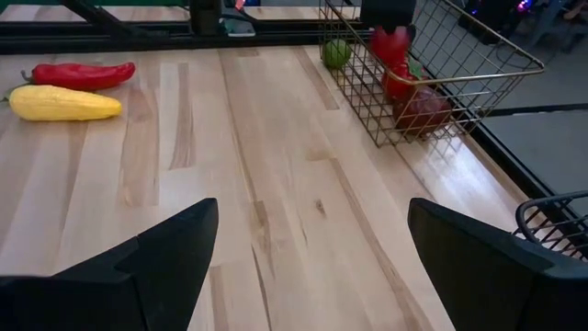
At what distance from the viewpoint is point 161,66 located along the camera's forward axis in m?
0.490

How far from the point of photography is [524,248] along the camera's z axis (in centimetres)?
6.8

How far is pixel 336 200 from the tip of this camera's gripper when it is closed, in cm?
24.3

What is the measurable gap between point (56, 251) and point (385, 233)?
1.060 feet

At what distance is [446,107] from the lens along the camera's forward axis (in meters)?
0.408

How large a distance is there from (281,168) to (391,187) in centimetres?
13.8

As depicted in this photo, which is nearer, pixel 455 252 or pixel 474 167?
pixel 455 252

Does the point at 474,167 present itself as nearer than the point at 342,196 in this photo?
No

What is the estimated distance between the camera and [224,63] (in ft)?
1.692

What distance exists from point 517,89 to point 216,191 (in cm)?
269.2

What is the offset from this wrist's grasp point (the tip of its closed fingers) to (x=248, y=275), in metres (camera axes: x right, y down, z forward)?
(-0.052, 0.086, 0.170)

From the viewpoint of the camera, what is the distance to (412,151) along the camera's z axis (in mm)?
420

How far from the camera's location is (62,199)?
309 millimetres

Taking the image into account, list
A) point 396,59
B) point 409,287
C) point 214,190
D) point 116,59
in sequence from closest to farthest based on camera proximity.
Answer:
1. point 409,287
2. point 214,190
3. point 396,59
4. point 116,59

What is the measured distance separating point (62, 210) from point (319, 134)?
30.9 cm

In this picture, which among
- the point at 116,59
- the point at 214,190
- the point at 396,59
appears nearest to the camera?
the point at 214,190

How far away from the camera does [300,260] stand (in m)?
0.295

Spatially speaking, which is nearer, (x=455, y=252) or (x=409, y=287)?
(x=455, y=252)

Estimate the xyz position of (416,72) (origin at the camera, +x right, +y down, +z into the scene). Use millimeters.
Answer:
(186, -137, 448)

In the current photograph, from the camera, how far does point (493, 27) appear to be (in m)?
2.722

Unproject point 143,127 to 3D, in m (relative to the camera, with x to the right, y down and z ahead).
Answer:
(-0.196, -0.047, 0.392)

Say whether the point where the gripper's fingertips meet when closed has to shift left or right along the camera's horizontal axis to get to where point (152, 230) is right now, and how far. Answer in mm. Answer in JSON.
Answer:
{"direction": "left", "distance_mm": 48}

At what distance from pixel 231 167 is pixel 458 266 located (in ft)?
1.007

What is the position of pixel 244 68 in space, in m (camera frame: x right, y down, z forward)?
(-0.082, -0.162, 0.512)

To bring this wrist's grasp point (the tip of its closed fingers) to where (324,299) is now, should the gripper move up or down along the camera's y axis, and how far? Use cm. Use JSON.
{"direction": "down", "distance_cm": 10.6}

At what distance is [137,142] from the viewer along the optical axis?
37.5cm

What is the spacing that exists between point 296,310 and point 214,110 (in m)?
0.289
